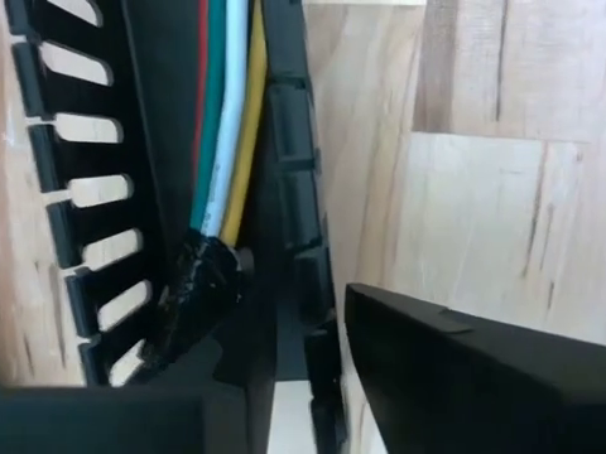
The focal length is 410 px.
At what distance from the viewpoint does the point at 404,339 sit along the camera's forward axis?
2.86 inches

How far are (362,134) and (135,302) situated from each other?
7.7 centimetres

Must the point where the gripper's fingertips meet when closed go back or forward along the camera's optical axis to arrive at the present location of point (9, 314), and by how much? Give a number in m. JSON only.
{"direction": "forward", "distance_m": 0.019}

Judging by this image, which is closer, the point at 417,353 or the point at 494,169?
the point at 417,353

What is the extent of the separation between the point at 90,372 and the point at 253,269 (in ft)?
0.157

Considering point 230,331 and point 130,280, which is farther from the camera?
point 130,280

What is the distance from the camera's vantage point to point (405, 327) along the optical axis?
7.5 centimetres

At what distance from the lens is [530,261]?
11.4 cm

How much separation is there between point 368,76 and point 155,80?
57 millimetres

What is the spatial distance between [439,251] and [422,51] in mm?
53

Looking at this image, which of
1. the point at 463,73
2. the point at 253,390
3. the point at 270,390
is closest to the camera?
the point at 253,390

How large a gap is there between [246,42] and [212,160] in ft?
0.095

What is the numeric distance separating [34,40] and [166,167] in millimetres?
44

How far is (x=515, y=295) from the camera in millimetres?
116

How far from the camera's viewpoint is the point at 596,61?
0.343ft

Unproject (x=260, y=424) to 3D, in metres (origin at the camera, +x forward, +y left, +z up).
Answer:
(0.069, 0.007, -0.034)

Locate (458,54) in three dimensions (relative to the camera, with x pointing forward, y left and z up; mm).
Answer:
(106, -39, 44)

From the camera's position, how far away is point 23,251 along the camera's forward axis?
12.4 centimetres

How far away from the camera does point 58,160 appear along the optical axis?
81mm

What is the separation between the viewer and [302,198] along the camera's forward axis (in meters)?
0.076

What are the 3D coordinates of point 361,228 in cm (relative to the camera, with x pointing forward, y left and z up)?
(11.6, -1.6, -0.1)

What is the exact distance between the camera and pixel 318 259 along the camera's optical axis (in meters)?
0.078

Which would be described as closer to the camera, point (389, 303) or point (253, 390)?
point (253, 390)

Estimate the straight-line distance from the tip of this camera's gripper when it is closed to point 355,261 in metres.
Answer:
0.018

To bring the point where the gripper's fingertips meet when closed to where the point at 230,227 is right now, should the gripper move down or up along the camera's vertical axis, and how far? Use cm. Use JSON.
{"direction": "up", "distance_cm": 1.9}

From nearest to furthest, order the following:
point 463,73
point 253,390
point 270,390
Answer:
point 253,390, point 270,390, point 463,73

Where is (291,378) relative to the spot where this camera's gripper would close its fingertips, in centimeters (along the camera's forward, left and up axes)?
(1.6, 0.6, -2.8)
